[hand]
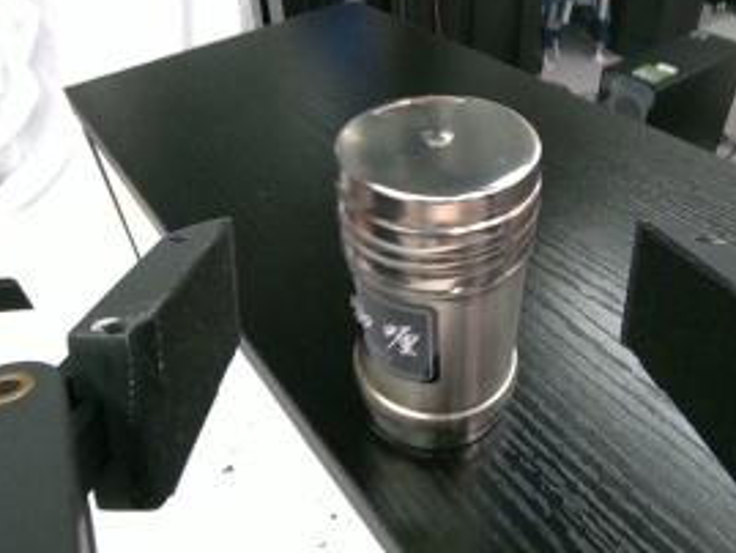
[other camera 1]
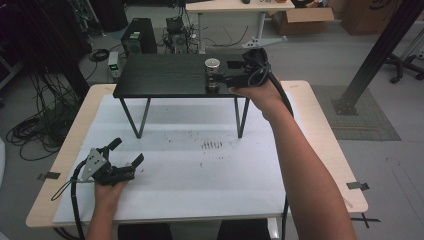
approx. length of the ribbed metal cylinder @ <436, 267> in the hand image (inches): 3.4
